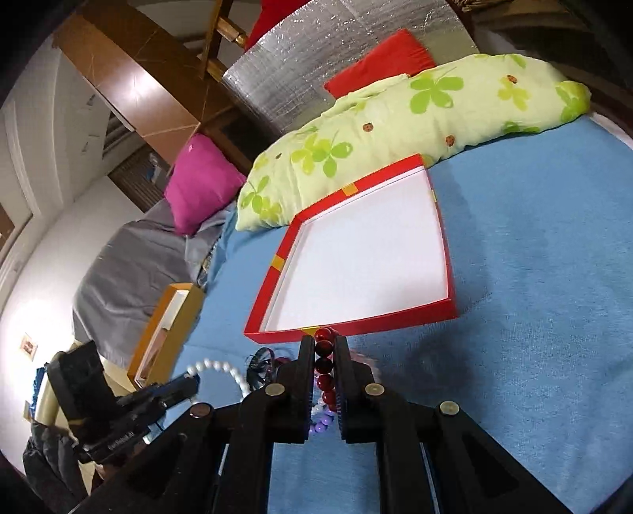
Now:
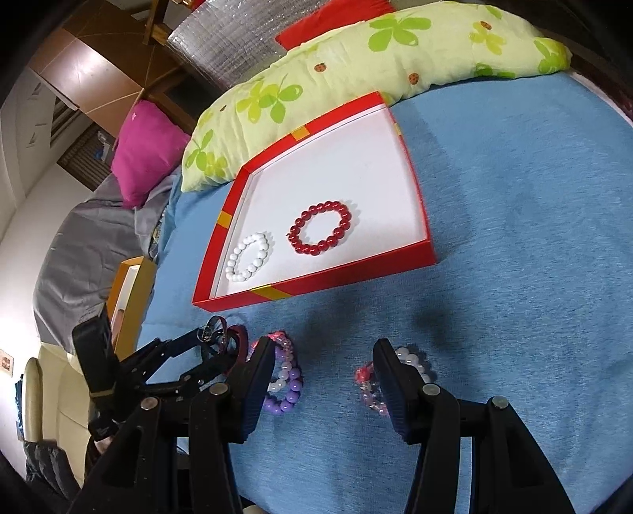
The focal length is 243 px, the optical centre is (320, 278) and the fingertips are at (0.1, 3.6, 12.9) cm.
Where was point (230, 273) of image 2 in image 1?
[280, 311]
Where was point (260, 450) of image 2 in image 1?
[289, 464]
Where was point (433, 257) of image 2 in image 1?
[454, 312]
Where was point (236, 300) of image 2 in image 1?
[285, 336]
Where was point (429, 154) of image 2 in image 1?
[459, 218]
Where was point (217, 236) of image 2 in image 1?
[270, 277]
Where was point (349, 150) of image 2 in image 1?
[392, 210]
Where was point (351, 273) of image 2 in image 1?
[386, 322]
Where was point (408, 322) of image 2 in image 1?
[429, 366]
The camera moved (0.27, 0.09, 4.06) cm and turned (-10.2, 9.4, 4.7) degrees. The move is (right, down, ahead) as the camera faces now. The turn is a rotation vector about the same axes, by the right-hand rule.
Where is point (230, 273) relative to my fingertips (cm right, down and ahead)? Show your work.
Match in image 1: (280, 311)
Lens distortion: too large to triangulate
Depth ≈ 28.1 cm
Right of the camera ≈ -10.9 cm
Down from the camera ≈ -0.6 cm
Offset = (right, down, depth) - fingertips = (-10.9, -0.6, 28.1) - (0.1, 3.6, 12.9) = (-11.0, -4.2, 15.2) cm
Would the fingertips close on that exact spot? no
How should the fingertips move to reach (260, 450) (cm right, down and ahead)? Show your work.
Match in image 1: (289, 464)
Lens distortion: too large to triangulate
Depth ≈ 16.7 cm
Right of the camera ≈ -5.1 cm
Down from the camera ≈ 14.8 cm
Offset = (right, down, depth) - fingertips = (-5.1, 14.8, 16.7) - (0.1, 3.6, 12.9) = (-5.2, 11.2, 3.8) cm
Would the fingertips close on that exact spot? no
